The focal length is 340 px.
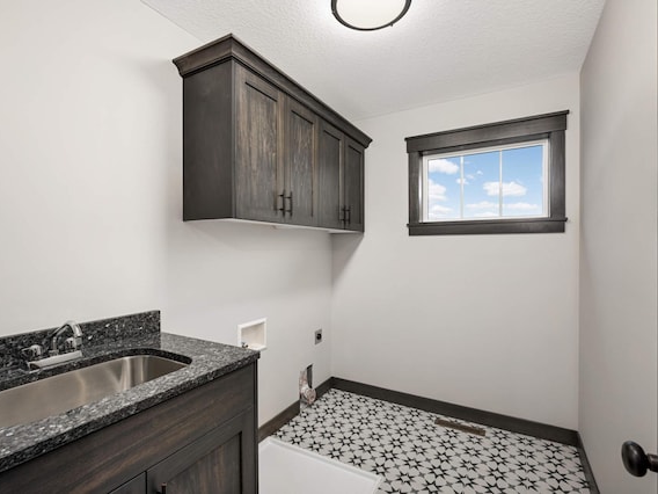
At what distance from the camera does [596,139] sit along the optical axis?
181 centimetres

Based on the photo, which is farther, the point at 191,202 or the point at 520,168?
the point at 520,168

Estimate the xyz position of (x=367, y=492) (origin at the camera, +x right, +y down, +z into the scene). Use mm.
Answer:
(211, 1339, 1849)

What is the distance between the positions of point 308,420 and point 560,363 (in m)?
1.85

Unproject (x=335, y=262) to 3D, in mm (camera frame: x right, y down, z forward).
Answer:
(59, 150, 3229)

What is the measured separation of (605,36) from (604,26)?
69 millimetres

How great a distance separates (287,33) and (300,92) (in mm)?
311

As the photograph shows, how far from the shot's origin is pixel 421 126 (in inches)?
111

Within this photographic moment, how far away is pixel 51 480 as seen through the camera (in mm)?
758

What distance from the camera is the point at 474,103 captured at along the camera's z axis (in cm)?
263

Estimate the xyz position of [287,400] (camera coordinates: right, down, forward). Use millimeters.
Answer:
(-319, 1186, 2606)

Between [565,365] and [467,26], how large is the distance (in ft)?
7.37

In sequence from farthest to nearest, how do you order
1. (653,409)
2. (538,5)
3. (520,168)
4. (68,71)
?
(520,168)
(538,5)
(68,71)
(653,409)

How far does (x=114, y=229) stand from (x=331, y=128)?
159cm

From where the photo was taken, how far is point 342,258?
10.4 feet

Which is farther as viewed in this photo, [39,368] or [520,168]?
[520,168]

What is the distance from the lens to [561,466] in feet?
6.81

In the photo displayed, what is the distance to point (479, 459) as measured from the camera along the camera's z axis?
2137 millimetres

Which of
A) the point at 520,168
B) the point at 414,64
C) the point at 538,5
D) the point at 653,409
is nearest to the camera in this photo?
the point at 653,409

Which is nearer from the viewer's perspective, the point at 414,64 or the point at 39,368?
the point at 39,368

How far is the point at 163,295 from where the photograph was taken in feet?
5.62

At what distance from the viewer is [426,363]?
9.15ft

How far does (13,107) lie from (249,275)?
1396mm
